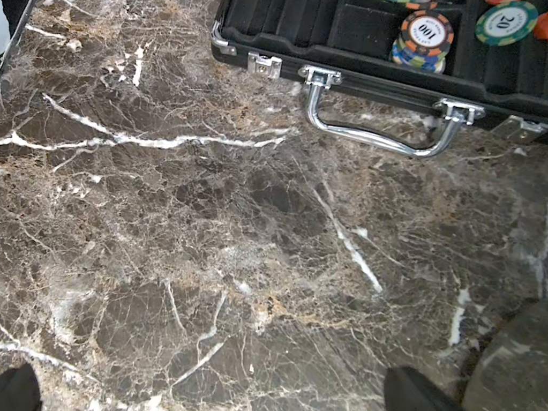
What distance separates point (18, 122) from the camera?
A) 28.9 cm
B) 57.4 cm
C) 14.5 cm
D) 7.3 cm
A
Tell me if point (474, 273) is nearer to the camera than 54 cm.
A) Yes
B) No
A
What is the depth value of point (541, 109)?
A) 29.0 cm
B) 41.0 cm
A
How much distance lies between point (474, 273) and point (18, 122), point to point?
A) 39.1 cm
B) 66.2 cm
A
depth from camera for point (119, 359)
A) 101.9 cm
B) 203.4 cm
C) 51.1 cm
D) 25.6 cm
D
